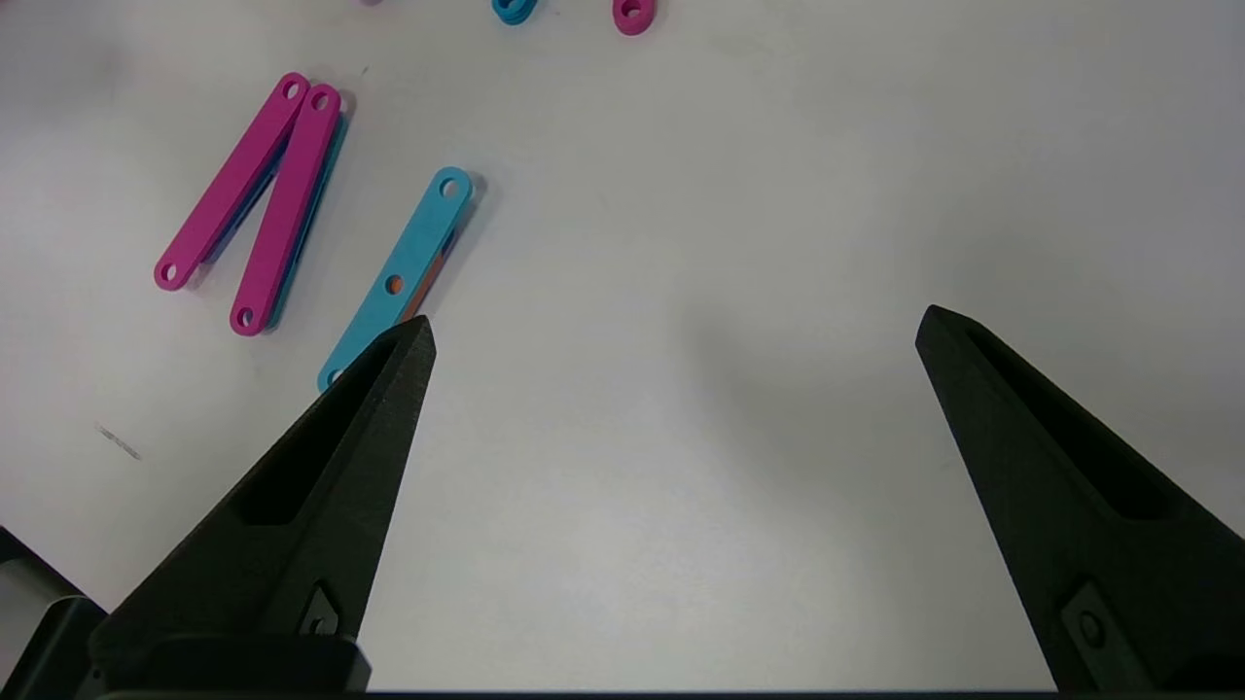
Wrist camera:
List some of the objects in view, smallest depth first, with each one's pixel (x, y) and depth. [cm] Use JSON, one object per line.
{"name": "blue plastic strip", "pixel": [435, 221], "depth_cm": 28.2}
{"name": "pink plastic strip", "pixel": [298, 175], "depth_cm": 30.6}
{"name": "pink plastic strip", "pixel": [261, 142], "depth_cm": 31.5}

